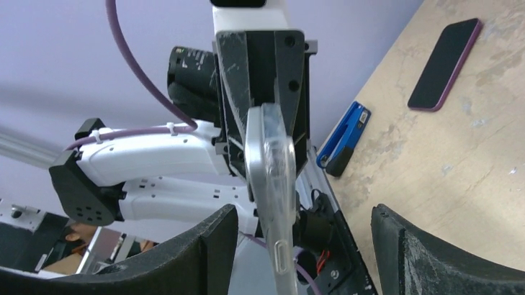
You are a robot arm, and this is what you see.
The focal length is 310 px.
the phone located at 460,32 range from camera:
0.467 m
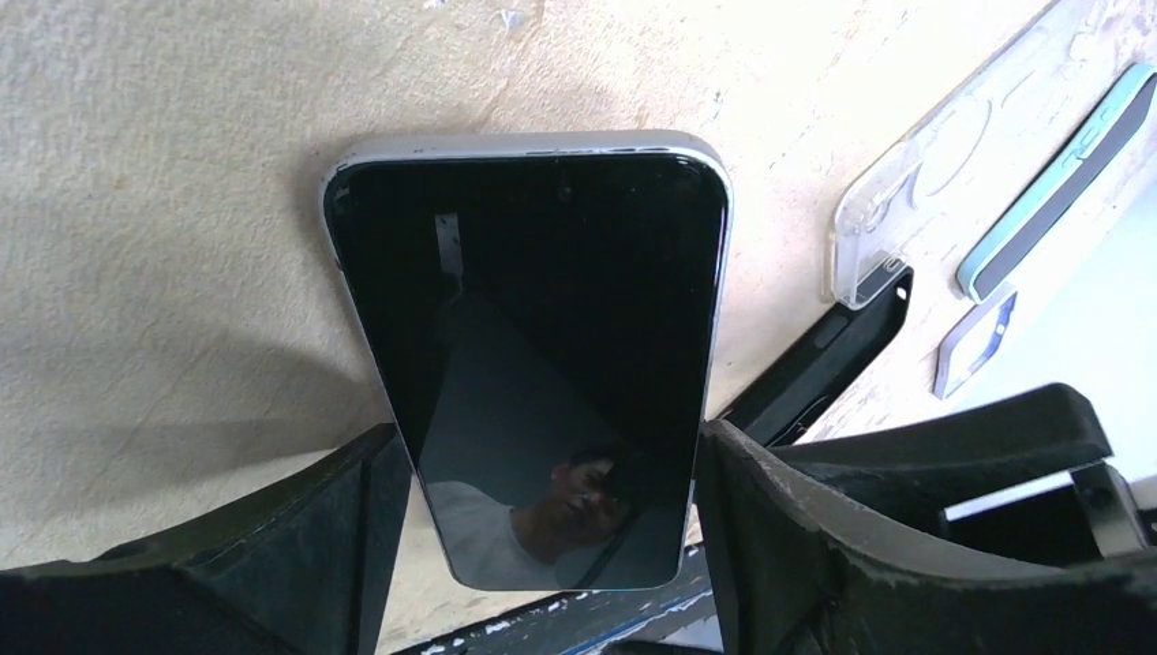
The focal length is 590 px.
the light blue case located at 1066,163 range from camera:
0.340 m
